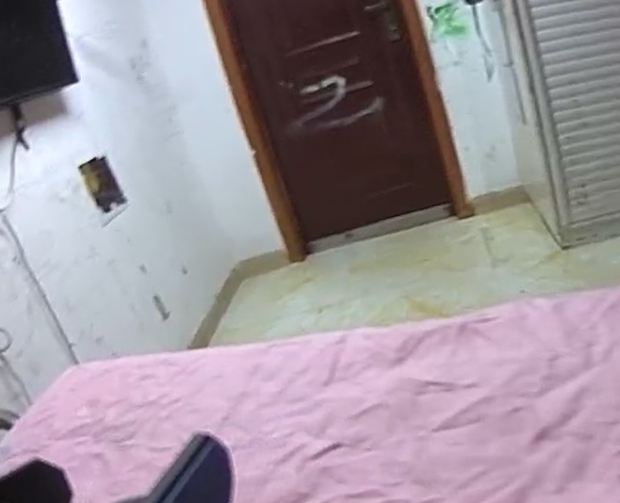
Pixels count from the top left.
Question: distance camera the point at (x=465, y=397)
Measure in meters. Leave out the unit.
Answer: 0.315

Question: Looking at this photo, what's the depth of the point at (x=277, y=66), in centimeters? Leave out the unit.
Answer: 256.1

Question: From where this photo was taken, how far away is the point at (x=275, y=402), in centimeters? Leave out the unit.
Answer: 38.8

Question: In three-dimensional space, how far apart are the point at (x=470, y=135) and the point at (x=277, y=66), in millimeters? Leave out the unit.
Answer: 935

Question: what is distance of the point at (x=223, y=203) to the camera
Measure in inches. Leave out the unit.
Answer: 110.4

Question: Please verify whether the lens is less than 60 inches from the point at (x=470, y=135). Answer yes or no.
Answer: no

